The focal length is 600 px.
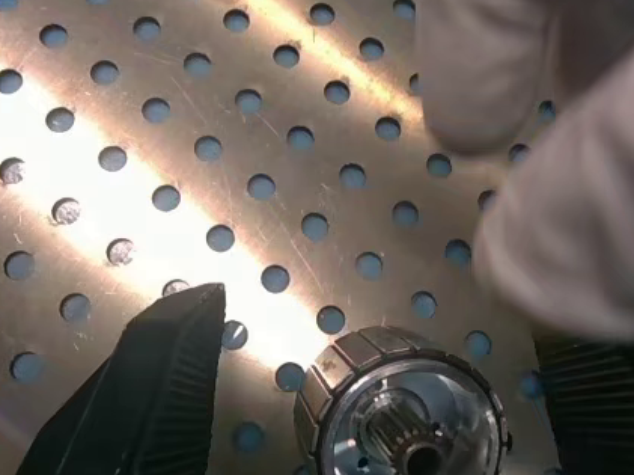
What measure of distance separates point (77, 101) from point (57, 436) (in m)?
0.125

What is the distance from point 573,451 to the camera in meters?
0.084

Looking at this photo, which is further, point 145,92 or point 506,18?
point 145,92

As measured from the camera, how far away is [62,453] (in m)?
0.062

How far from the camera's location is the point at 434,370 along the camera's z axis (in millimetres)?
118

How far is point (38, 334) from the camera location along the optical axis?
5.87 inches

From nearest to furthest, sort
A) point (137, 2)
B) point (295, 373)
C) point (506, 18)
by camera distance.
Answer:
point (506, 18)
point (295, 373)
point (137, 2)

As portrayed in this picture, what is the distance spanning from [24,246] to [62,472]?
110 millimetres

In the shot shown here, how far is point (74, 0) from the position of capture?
0.176m

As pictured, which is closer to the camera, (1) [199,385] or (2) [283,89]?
(1) [199,385]

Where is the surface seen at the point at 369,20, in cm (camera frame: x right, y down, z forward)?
(1.6, -6.7, 18.5)

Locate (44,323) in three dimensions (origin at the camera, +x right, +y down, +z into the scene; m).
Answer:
(-0.069, 0.022, 0.150)

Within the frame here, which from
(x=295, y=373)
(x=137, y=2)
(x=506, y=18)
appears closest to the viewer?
(x=506, y=18)

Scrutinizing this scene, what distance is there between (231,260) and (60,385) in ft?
0.172

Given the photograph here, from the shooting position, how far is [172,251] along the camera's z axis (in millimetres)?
159

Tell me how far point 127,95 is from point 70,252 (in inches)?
1.88

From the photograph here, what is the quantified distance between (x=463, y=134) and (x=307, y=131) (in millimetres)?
86

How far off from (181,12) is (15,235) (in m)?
0.081

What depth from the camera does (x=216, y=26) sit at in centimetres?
17.9

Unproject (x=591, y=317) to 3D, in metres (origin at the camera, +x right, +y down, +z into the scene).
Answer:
(0.029, 0.008, 0.063)

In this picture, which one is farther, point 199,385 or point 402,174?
point 402,174

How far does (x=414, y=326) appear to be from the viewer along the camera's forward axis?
161 millimetres

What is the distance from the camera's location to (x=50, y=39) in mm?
173
